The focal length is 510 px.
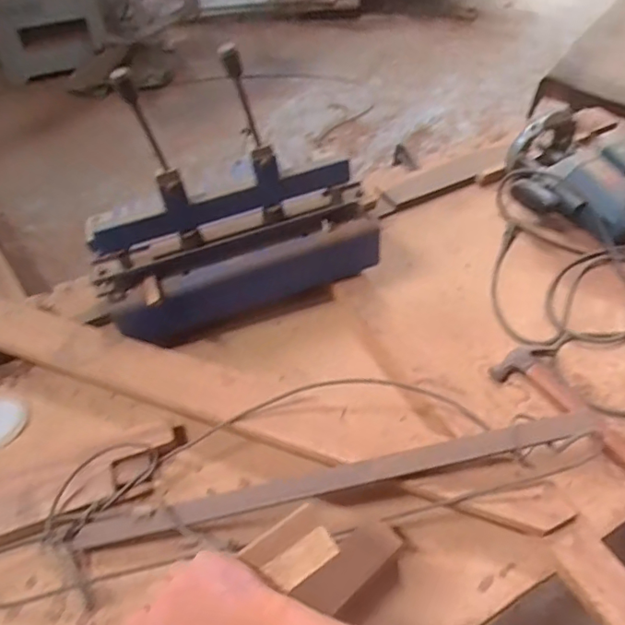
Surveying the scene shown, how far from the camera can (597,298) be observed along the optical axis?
855mm

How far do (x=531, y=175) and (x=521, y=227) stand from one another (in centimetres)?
10.7

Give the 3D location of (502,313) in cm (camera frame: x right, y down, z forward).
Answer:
(31.8, 0.2, 85.5)

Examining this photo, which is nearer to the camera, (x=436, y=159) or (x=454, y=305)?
(x=454, y=305)

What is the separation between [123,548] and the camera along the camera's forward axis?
24.38 inches

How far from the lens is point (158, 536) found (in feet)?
1.983

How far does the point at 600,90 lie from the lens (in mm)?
1372

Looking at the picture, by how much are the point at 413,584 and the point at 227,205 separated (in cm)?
54.7

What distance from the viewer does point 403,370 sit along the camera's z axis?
0.738m

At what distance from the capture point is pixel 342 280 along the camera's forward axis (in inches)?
34.49

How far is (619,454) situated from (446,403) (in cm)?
22.2

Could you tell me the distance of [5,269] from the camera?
1721mm

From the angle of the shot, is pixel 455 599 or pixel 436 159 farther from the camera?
pixel 436 159

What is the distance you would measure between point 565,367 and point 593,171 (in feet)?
1.312

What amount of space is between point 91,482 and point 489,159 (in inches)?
38.41

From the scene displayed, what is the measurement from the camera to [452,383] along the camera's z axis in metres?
0.743

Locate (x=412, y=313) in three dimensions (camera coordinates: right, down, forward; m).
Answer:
(0.154, 0.002, 0.791)

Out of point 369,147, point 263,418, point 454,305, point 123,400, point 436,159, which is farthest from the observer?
point 369,147

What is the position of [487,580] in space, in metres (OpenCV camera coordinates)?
(0.200, 0.307, 0.588)

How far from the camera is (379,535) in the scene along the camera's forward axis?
1.870 feet

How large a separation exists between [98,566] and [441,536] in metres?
0.412

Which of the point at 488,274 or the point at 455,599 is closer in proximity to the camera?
the point at 455,599

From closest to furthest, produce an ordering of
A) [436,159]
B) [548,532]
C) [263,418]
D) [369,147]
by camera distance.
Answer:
[548,532] → [263,418] → [436,159] → [369,147]
